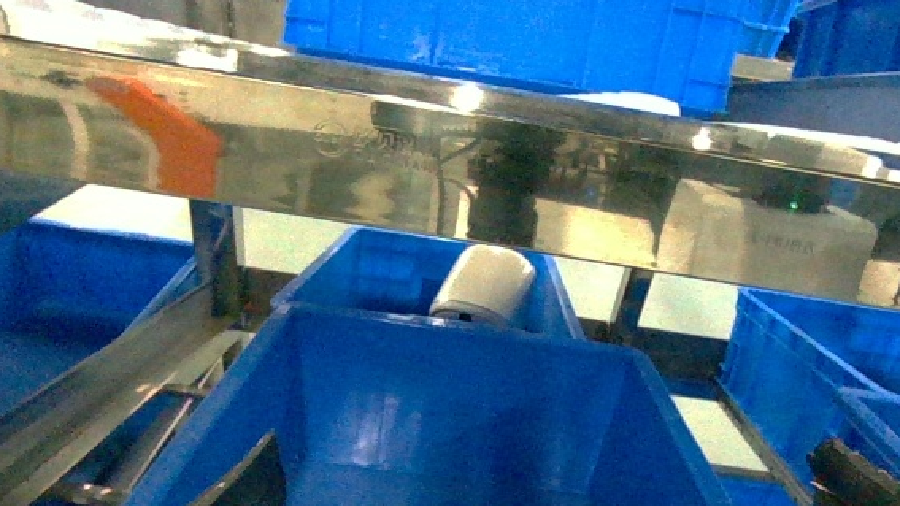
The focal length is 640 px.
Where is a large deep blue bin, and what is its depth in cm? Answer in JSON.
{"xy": [556, 15], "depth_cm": 56.9}
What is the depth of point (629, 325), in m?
1.045
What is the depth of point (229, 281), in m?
1.013
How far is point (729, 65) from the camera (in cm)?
59.3
